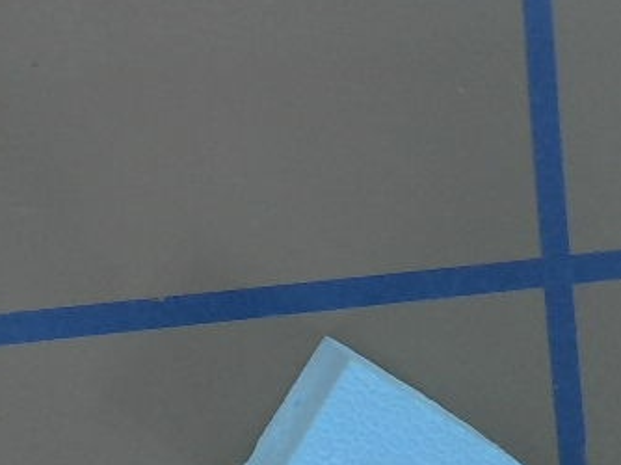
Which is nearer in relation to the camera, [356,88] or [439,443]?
[439,443]

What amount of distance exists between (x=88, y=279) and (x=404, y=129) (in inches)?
4.46

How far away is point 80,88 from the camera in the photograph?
276 millimetres

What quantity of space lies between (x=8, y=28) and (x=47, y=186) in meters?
0.051

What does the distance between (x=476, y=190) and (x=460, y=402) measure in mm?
71

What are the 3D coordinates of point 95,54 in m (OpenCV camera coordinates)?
(-0.068, -0.056, 0.276)

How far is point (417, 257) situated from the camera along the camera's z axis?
11.24 inches

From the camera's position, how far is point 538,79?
28.8cm

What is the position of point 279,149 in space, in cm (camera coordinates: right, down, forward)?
(-1.0, -2.7, 28.1)

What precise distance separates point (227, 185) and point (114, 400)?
78mm

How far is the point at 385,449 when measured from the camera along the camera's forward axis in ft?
0.735

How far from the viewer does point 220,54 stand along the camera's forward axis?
0.915ft

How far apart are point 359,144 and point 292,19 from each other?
0.150 feet

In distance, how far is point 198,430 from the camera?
28.1 centimetres

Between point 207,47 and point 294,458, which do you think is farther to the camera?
point 207,47

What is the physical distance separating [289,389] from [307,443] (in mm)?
62

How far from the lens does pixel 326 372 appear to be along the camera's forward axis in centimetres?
24.7

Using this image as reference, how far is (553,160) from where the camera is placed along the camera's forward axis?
28.8 centimetres

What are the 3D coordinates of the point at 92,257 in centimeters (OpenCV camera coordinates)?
(-6.9, 0.8, 27.7)

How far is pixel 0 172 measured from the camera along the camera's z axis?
27.4 centimetres

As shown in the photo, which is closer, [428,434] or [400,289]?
[428,434]
